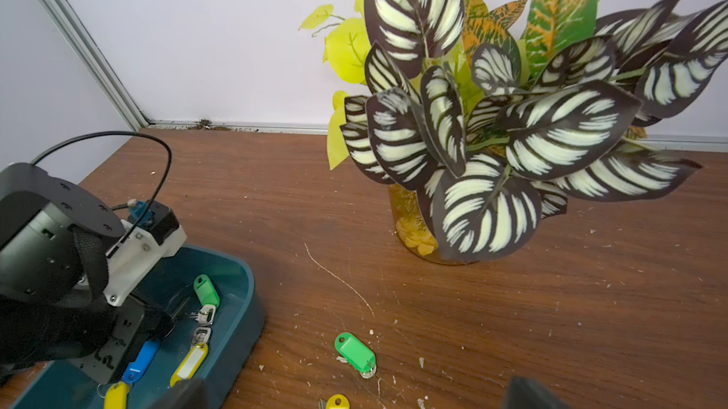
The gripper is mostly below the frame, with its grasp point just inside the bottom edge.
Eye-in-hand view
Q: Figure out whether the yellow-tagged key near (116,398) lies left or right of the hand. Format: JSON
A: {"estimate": "left"}
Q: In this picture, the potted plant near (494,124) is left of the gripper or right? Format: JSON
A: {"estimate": "right"}
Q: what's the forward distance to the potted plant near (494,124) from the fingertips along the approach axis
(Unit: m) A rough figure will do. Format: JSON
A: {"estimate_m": 0.12}
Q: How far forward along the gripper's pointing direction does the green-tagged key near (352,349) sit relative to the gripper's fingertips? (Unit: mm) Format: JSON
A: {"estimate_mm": 184}
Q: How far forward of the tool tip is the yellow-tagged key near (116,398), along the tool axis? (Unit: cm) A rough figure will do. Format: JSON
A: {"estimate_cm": 17}
